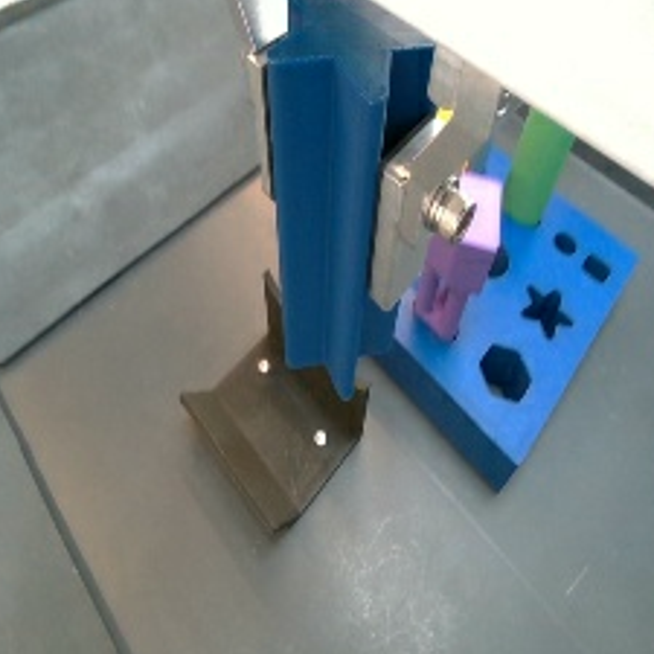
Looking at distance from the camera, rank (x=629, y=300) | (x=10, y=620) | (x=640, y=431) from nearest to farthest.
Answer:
(x=10, y=620) < (x=640, y=431) < (x=629, y=300)

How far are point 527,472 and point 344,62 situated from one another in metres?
0.37

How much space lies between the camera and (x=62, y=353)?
1.436ft

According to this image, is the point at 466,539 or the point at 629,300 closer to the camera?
the point at 466,539

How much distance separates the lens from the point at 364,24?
118mm

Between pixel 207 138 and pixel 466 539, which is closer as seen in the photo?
pixel 466 539

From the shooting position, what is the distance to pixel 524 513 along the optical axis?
1.272 ft

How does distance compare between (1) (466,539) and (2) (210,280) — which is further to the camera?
(2) (210,280)

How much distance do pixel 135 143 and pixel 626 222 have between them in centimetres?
56.4

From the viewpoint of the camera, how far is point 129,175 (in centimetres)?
47.7

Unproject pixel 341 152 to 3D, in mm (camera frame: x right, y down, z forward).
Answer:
(4, -34, 116)

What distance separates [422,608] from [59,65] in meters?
0.51

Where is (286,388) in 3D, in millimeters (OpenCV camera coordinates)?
(-38, 42, 422)

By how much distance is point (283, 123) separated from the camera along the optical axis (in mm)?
114

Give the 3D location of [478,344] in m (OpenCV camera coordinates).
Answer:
(0.131, 0.011, 0.398)

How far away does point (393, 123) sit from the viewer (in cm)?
11.9

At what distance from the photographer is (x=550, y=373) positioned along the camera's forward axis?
38.8 cm

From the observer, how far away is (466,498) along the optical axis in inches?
15.40

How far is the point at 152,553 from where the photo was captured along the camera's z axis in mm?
363

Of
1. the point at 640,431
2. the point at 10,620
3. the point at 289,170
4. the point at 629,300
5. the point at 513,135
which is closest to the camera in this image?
the point at 289,170

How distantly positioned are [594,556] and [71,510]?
433 millimetres
